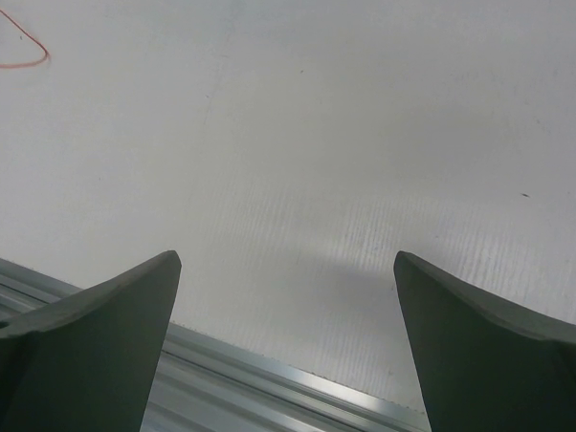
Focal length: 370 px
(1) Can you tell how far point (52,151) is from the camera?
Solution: The depth is 17.1 in.
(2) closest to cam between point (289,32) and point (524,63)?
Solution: That's point (524,63).
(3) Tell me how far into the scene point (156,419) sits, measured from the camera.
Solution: 13.9 in or so.
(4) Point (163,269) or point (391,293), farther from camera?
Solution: Point (391,293) is the farther one.
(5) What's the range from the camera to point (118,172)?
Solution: Looks like 15.8 in.
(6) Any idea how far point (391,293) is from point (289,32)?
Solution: Looks like 10.2 in.
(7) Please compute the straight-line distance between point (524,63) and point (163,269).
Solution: Estimated: 12.2 in.
